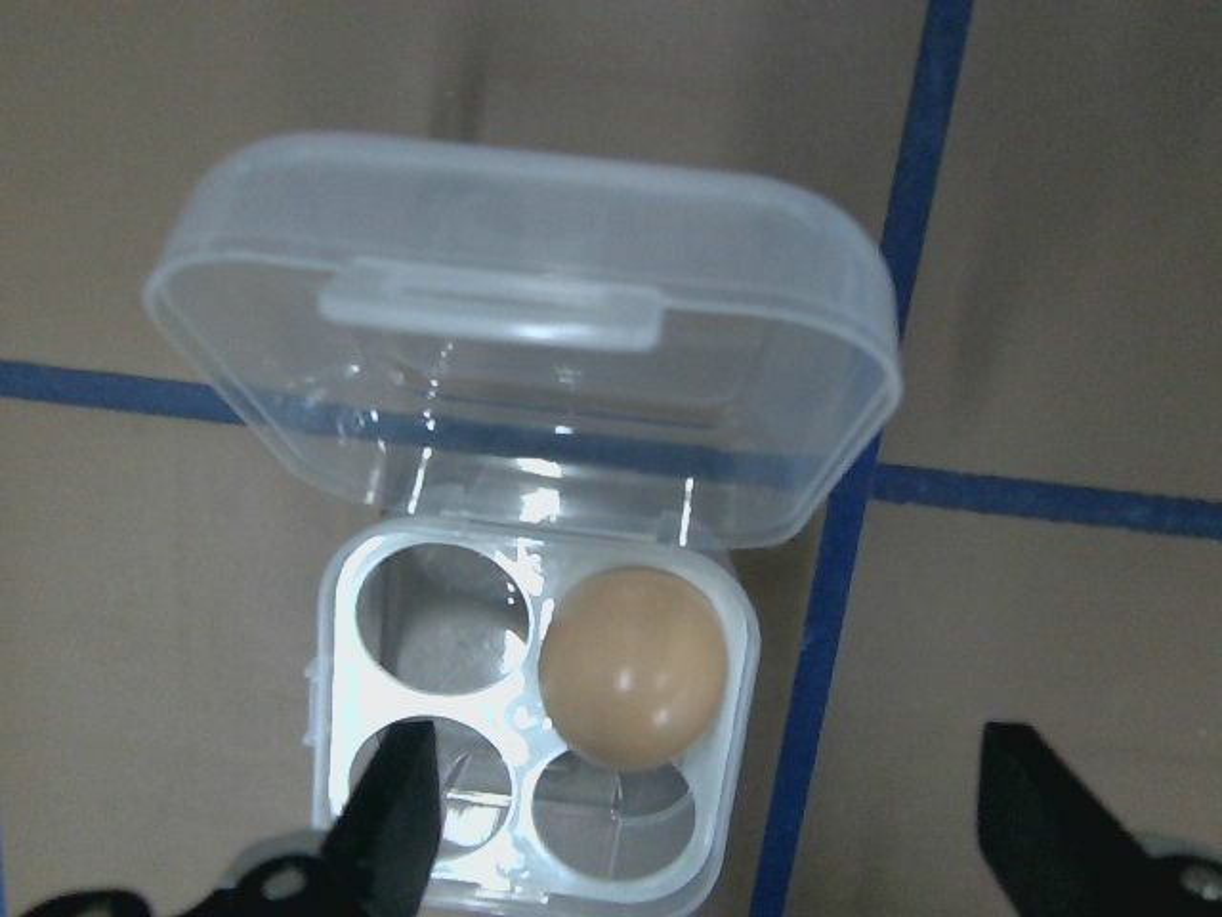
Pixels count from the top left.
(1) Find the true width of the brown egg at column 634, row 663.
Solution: 4.0 cm
